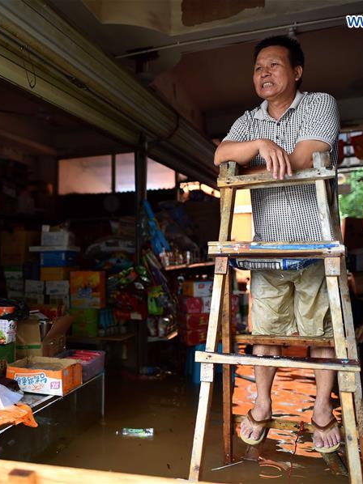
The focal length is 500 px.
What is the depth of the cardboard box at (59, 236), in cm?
570.3
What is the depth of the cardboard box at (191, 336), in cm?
482.4
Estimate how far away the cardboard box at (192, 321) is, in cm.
484.8
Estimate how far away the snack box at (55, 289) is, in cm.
556.2
